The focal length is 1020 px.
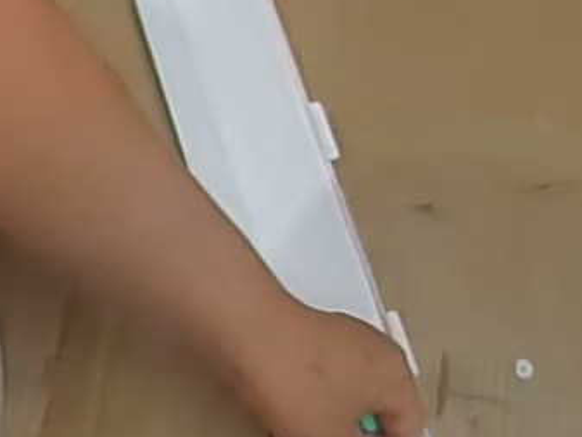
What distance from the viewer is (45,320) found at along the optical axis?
513 mm

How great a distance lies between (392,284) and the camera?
1.778 feet

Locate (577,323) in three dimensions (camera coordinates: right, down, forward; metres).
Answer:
(0.150, 0.055, 0.525)

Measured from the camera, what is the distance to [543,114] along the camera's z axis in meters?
0.571

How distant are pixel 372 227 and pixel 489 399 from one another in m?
0.112

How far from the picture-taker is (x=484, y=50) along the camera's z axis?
0.586 metres

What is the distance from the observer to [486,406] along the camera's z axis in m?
0.515

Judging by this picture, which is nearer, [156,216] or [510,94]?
[156,216]

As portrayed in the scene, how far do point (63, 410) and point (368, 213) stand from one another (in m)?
0.189

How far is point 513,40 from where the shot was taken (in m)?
0.585

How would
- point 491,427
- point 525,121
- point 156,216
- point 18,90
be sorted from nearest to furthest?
point 18,90
point 156,216
point 491,427
point 525,121

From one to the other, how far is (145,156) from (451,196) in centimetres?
22.9

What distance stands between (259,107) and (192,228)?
18.9 cm

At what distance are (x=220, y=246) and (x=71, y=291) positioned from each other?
14.0 cm

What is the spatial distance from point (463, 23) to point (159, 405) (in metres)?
0.278

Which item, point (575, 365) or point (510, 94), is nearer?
point (575, 365)

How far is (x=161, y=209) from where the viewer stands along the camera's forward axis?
38.2 centimetres

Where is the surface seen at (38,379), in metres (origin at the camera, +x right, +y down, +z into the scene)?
(-0.127, 0.081, 0.520)

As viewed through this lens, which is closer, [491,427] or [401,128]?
[491,427]

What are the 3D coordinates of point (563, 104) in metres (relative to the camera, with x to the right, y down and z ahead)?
(0.155, -0.065, 0.571)

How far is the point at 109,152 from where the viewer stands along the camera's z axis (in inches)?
14.47

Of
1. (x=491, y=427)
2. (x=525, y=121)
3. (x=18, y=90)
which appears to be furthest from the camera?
(x=525, y=121)

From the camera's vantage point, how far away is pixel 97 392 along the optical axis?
1.695 ft
